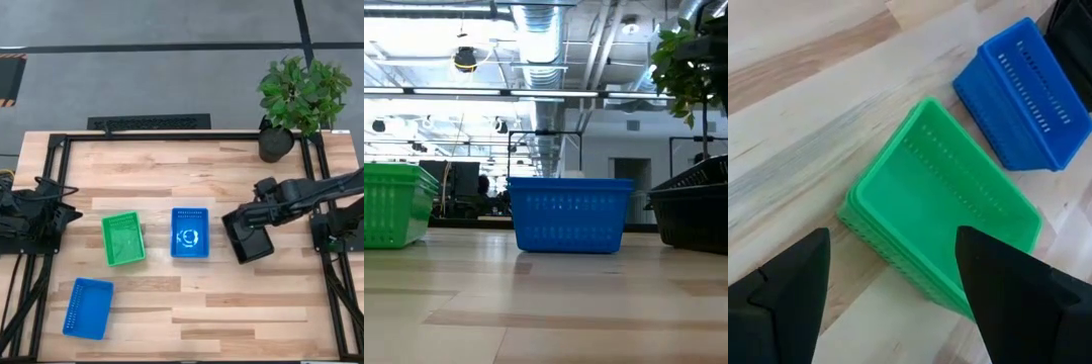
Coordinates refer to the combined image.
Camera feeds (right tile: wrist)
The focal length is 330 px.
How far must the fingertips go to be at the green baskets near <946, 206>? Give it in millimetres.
220 mm
